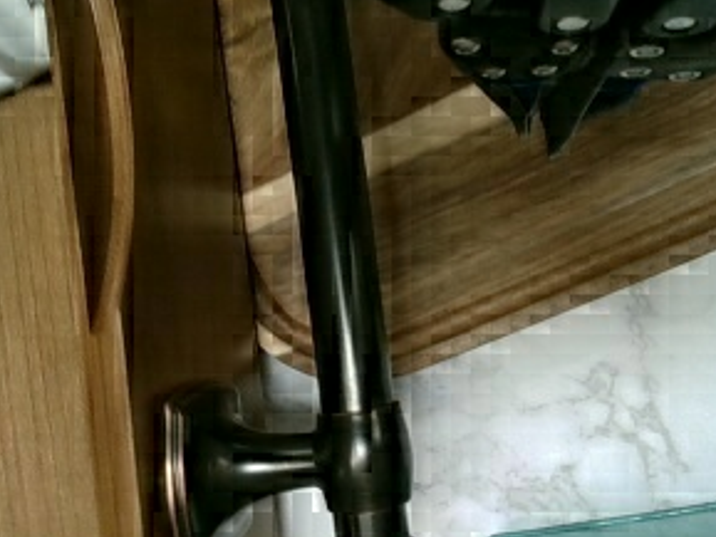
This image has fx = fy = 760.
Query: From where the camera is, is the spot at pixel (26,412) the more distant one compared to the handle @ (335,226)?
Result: yep
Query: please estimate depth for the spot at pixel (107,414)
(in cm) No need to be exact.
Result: roughly 20 cm
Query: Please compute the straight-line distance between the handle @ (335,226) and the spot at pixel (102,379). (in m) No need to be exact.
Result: roughly 0.07 m
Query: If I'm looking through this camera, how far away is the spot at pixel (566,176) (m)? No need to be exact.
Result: roughly 0.27 m
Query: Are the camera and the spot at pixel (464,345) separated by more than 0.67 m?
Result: nope
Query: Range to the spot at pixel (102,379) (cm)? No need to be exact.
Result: roughly 20 cm
